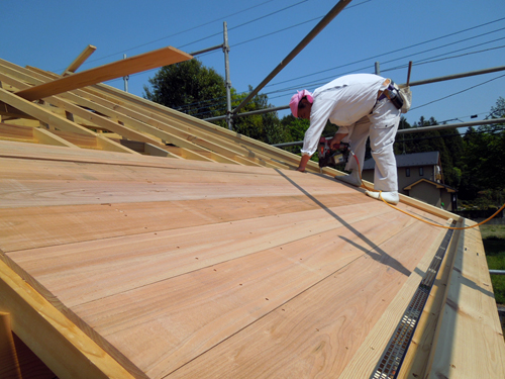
Could you tell me the width of the white work trousers? Tell me briefly.
Answer:
Somewhere near 0.37 m.
Give the depth of the worker's boot at (385,196) relative to the camera. Tell me briefly.
Answer:
Maybe 3.41 m.
how long the worker's boot at (385,196) is? Tell me briefly.
Answer:
That's around 0.29 m.
